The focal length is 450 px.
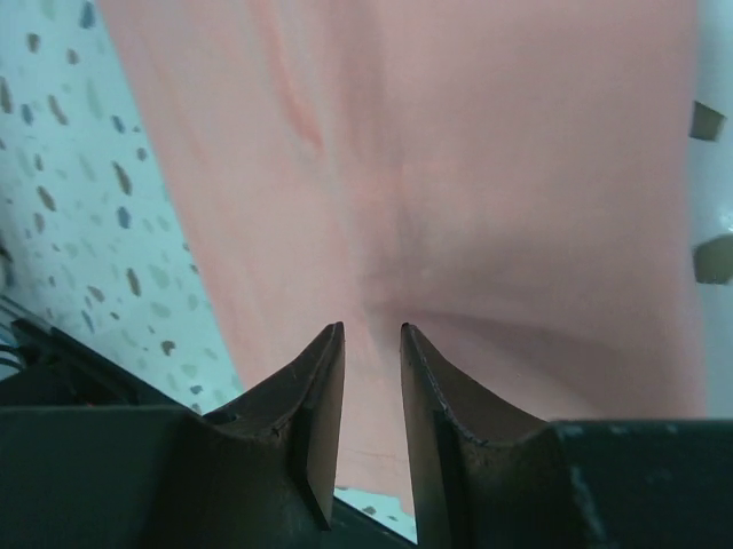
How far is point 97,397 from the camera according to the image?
1.227ft

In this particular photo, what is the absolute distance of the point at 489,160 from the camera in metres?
0.135

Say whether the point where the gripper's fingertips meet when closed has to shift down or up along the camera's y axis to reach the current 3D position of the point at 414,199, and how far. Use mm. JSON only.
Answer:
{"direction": "up", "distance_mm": 46}

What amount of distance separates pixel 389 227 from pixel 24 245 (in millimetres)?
357

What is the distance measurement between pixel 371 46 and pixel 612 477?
14.2 centimetres

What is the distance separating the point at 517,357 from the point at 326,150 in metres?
0.101

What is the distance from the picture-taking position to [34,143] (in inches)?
11.44

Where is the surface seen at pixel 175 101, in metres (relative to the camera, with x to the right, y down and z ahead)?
(-0.090, -0.081, 0.201)

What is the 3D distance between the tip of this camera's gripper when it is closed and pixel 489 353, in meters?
0.045

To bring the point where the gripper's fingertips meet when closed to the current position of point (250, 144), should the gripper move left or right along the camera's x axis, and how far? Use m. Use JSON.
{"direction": "left", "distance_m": 0.051}

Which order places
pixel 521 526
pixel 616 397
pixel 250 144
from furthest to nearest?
pixel 250 144, pixel 616 397, pixel 521 526

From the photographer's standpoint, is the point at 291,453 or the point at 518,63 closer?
the point at 291,453

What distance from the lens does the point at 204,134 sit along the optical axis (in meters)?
0.199

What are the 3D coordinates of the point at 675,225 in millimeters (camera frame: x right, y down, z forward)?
(78, -14, 116)

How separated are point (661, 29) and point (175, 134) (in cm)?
19.3

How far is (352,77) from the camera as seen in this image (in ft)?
0.490

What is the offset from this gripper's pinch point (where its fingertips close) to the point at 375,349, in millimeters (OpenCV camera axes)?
(1, 11, 42)

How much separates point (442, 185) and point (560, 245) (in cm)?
4.1

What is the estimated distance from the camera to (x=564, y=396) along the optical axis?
152 millimetres

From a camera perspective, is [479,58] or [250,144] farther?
[250,144]

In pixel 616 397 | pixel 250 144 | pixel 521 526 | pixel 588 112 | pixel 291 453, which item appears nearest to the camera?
pixel 521 526

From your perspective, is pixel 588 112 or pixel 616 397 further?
pixel 616 397

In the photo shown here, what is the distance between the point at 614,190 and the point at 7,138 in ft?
1.246

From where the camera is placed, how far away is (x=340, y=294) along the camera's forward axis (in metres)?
0.190

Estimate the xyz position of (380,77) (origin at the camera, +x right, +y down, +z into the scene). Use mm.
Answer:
(2, -66, 144)

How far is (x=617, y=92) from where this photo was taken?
112mm

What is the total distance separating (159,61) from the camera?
197 mm
